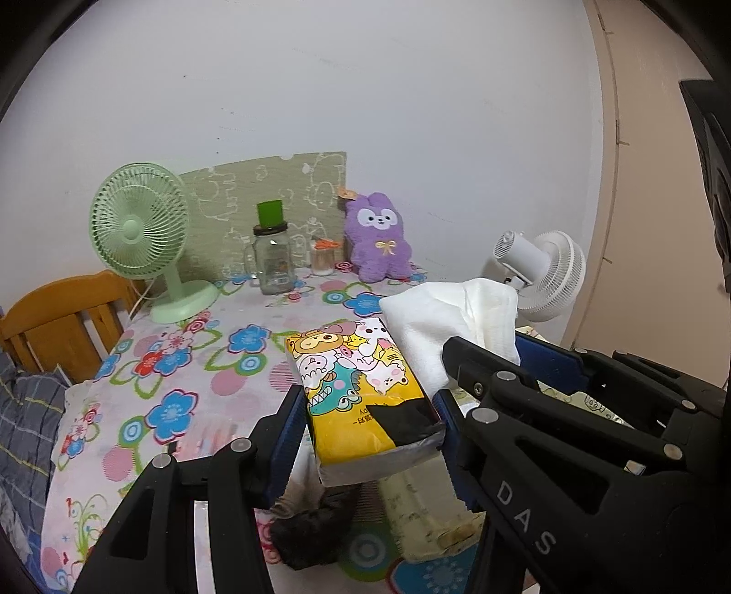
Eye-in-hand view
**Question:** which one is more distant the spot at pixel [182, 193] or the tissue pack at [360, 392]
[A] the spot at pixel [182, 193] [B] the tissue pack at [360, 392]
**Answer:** A

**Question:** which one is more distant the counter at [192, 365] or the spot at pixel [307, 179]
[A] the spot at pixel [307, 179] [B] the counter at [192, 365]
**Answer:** A

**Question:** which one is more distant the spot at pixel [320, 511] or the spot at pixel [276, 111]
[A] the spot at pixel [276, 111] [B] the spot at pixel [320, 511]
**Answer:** A

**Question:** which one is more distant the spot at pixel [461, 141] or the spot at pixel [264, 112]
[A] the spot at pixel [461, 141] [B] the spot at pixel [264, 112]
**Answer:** A

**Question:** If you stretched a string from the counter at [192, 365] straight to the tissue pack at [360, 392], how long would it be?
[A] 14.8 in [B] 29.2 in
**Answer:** A

